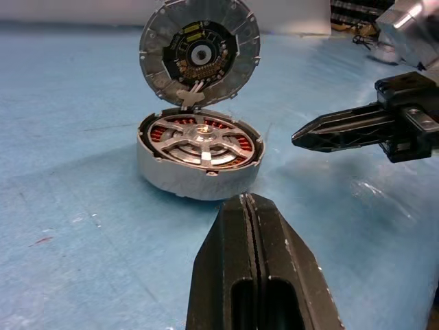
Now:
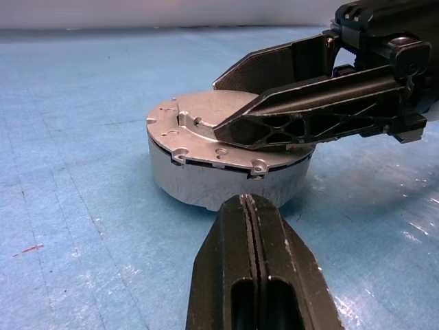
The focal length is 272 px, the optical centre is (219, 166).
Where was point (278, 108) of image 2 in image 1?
moved
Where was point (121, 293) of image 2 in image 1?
[123, 268]
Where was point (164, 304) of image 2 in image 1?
[158, 273]
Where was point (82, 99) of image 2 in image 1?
[54, 104]
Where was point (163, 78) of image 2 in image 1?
[129, 84]
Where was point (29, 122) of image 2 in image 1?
[6, 128]
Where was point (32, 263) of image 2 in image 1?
[46, 251]
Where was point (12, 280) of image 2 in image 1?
[33, 264]
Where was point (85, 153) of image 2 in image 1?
[70, 158]
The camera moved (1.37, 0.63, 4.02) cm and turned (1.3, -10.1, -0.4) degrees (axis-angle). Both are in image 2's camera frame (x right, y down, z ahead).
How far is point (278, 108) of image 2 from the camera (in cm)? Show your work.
Match in image 1: it moved, so can't triangulate
Estimated depth: about 10.5 cm
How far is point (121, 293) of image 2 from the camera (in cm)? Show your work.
Match in image 1: (123, 268)
Lens distortion: small
Corrected for the turn = (123, 268) rotated by (-1.3, 10.1, 0.4) degrees = (173, 270)
Shift in x = 173 - 121 = 52 px
Pixels from centre = 173 - 219 = -46 px
Depth = (focal length * move right - pixels from centre * move ahead) / shift = (272 * 1.37 - (-46) * 4.02) / 52 = (372.64 - (-184.92)) / 52 = 557.56 / 52 = 10.7 cm
